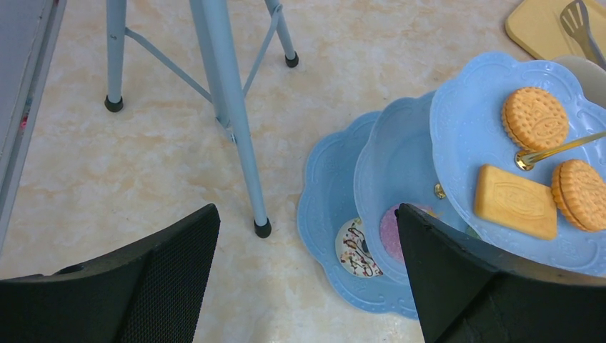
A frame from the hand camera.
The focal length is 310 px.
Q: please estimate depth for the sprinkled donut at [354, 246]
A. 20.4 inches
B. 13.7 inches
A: B.
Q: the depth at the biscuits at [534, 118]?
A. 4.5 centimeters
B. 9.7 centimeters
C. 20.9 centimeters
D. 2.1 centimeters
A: C.
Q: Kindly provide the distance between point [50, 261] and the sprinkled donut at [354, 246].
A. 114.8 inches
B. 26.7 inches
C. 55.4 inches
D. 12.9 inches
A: D.
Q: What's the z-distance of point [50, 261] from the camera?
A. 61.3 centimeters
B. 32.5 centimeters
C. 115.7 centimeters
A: B.
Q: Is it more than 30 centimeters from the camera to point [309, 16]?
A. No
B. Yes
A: B.
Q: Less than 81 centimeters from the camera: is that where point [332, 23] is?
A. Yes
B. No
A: A.
